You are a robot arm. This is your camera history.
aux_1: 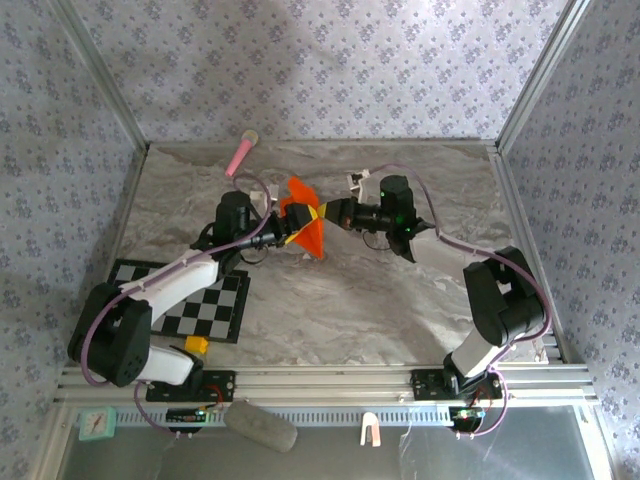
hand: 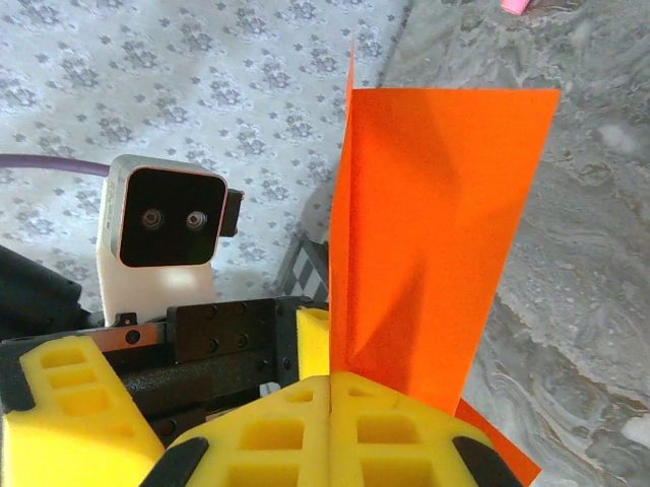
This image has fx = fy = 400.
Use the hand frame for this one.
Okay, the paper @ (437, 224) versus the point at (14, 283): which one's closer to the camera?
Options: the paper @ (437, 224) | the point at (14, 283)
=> the paper @ (437, 224)
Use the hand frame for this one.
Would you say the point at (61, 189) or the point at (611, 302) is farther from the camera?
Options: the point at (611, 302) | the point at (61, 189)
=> the point at (61, 189)
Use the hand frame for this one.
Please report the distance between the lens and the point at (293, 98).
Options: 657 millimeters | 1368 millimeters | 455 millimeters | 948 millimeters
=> 657 millimeters
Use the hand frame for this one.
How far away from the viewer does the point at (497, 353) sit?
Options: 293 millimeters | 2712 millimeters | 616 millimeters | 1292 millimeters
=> 293 millimeters
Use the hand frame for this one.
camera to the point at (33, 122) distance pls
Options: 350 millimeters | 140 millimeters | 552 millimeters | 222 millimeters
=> 552 millimeters
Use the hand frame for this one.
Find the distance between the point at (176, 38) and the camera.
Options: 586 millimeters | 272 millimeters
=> 586 millimeters
